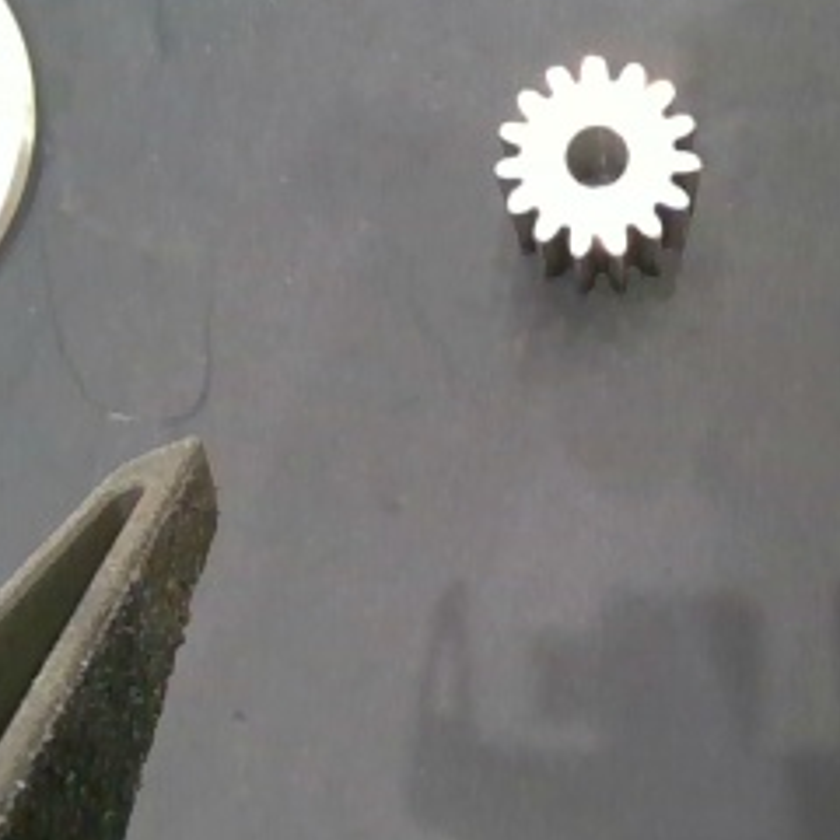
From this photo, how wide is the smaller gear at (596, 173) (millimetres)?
49mm.

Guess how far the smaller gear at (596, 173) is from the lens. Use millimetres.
297mm.

